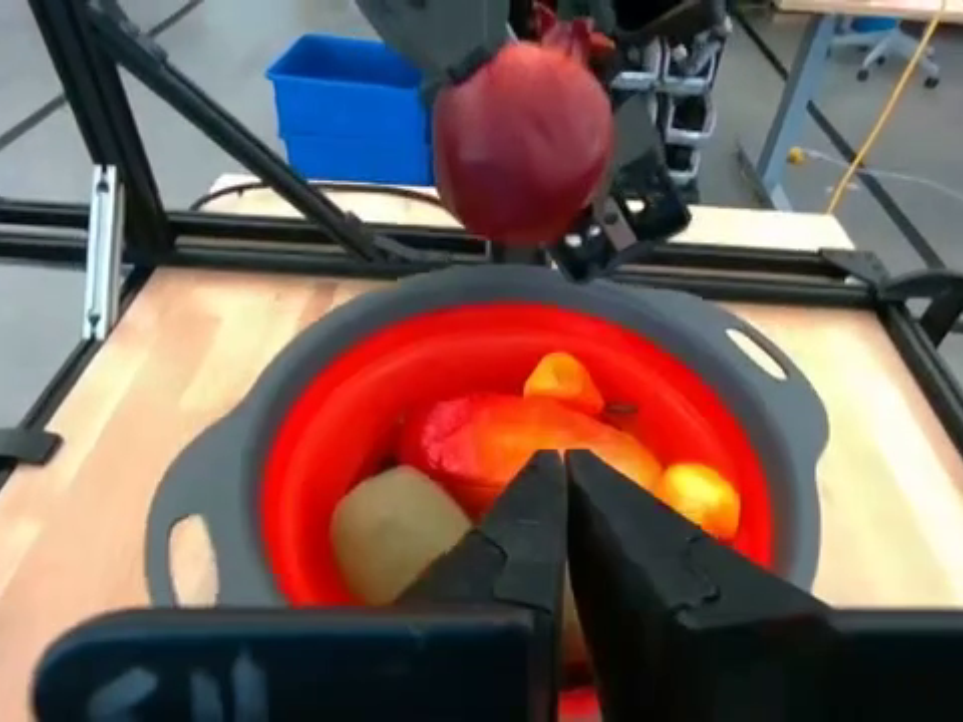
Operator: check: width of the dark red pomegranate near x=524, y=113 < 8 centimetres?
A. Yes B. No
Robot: A
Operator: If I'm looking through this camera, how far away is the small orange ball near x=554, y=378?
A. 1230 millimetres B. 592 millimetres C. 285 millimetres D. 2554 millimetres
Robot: C
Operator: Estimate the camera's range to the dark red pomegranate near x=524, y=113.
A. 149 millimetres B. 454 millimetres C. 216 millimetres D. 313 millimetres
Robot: A
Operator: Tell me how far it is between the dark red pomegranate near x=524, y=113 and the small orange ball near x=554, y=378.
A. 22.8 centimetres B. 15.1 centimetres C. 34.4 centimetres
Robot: B
